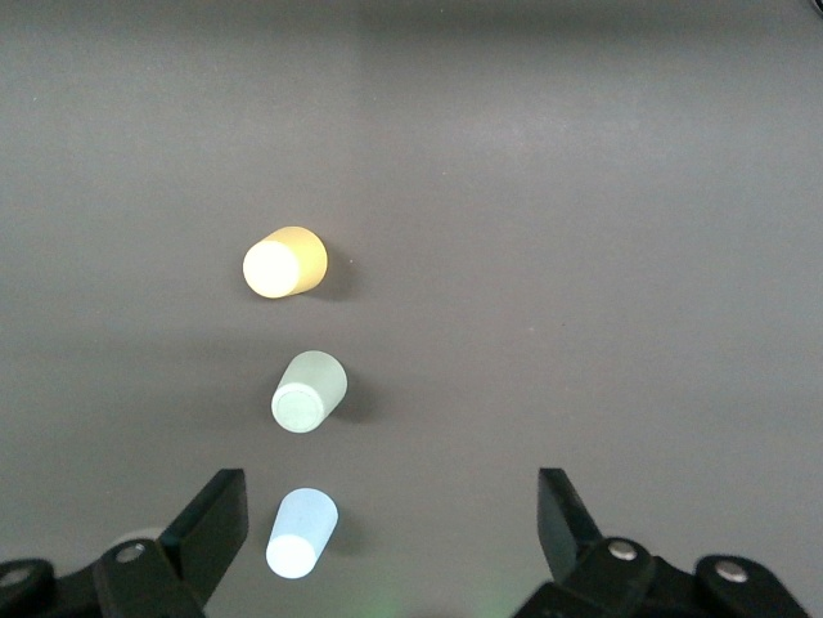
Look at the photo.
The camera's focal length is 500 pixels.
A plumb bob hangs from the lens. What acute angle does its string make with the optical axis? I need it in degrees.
13

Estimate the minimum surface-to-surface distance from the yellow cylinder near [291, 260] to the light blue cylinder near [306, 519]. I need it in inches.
10.3

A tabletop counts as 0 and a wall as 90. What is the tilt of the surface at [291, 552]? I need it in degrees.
7

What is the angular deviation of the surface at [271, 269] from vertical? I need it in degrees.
85

